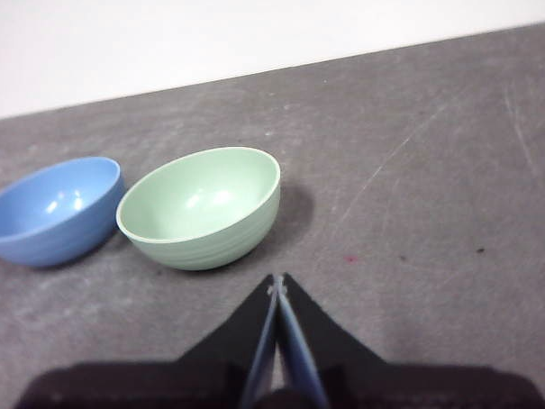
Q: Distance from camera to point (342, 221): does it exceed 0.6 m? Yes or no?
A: No
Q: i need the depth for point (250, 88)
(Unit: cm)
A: Around 68.9 cm
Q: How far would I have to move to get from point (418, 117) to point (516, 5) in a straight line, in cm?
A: Around 34.8 cm
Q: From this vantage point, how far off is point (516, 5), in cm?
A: Around 64.5 cm
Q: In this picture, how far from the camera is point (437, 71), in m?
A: Around 0.580 m
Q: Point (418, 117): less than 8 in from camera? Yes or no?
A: No
